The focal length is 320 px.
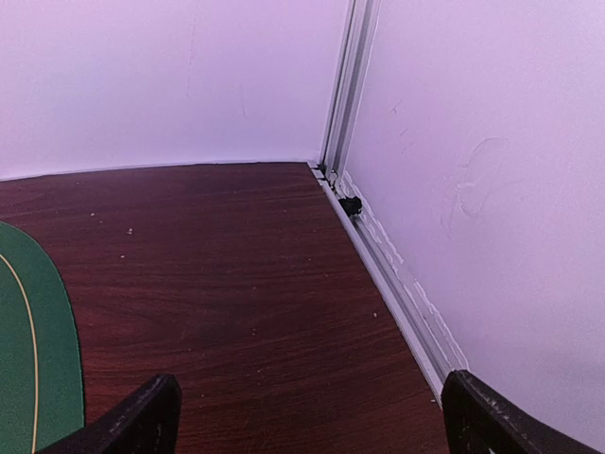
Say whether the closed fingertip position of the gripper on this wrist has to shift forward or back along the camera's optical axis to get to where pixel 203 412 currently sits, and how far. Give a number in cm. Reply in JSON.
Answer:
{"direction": "forward", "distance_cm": 7.5}

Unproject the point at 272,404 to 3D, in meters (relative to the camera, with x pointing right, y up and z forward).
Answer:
(-0.022, -0.113, 0.181)

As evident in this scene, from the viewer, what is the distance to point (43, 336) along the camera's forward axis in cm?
17.4

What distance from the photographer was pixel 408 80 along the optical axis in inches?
11.74

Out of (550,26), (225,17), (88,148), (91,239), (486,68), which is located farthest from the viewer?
(88,148)

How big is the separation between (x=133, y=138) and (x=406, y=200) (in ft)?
1.144

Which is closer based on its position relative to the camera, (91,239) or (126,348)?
(126,348)

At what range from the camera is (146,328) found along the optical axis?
206 mm

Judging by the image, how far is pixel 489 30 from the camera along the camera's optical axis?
188mm

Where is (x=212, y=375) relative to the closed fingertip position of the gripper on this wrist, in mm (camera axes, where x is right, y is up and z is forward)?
(-64, -44, 98)

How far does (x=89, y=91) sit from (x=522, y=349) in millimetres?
515

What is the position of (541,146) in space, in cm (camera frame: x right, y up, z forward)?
(15.4, 5.2, 16.8)

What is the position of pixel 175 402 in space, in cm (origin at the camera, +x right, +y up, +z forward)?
(-4.3, -5.9, 8.9)

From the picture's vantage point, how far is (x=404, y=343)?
9.11 inches

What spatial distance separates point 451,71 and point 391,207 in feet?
0.532

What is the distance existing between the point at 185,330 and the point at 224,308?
3.5 cm

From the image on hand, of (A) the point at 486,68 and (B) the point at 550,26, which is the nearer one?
(B) the point at 550,26

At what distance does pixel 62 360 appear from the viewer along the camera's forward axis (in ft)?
0.541

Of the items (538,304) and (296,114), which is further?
(296,114)

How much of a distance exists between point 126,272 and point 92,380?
0.334 feet

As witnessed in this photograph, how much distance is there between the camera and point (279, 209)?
0.349 metres

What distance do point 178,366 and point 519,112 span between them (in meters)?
0.292

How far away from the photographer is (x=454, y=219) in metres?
0.259

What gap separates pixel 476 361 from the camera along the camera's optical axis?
0.729 ft

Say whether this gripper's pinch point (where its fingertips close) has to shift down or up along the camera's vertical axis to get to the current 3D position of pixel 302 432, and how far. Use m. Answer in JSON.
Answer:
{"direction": "down", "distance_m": 0.072}

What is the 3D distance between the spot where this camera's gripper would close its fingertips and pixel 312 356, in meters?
0.128

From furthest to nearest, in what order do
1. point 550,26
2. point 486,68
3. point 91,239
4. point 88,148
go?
point 88,148 → point 91,239 → point 486,68 → point 550,26
